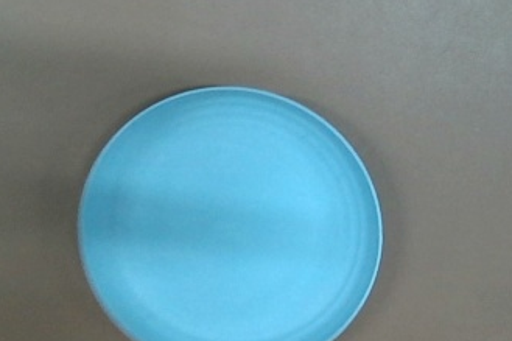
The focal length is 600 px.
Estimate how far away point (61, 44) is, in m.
0.390
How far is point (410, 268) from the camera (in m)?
0.424
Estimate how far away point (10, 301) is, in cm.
44.8
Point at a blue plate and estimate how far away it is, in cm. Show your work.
Location: (232, 224)
Endpoints: (80, 231), (380, 231)
Size in pixels = 380 - 80 = 300 px
True size ≈ 20.6 cm
Depth = focal length · true size / size in pixels = 600 · 20.6 / 300 = 41.2 cm
